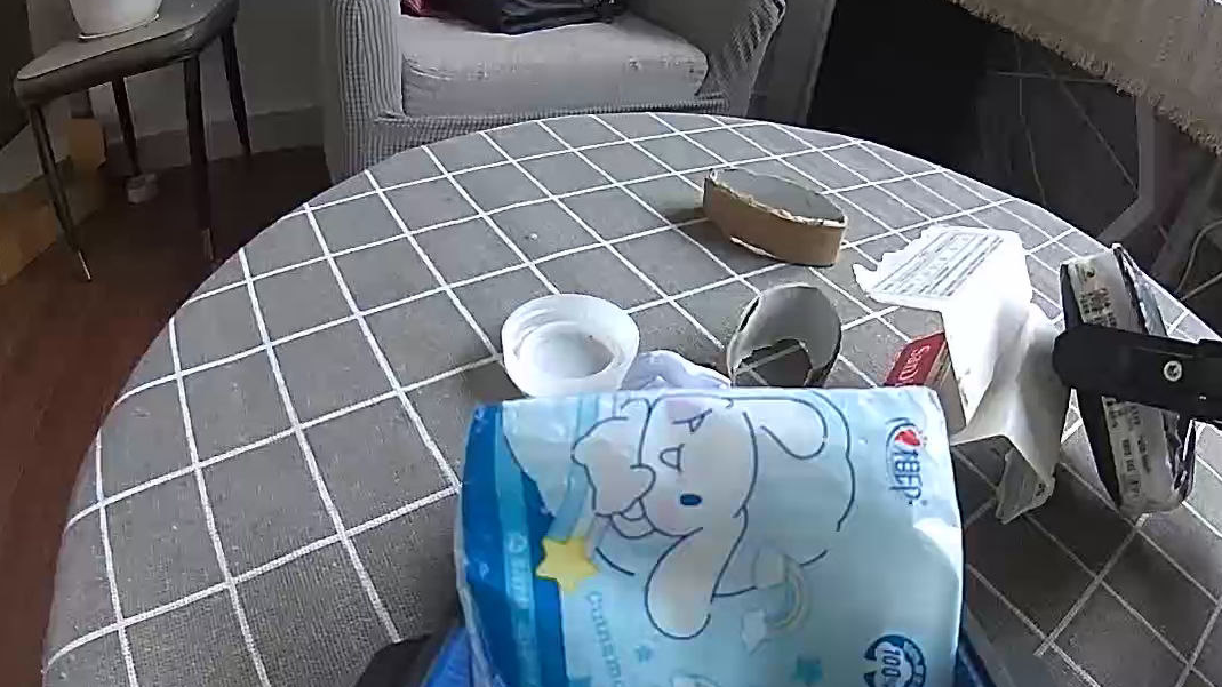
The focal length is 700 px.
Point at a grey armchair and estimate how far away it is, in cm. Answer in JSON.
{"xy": [551, 68], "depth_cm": 90.5}
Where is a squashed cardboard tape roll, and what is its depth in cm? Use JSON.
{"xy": [776, 215], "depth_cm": 26.2}
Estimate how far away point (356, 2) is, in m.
0.689
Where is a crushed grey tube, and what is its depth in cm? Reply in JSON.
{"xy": [788, 338], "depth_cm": 23.4}
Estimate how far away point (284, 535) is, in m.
0.147
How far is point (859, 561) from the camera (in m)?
0.096
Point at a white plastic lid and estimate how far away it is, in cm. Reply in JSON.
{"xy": [567, 344], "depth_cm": 21.2}
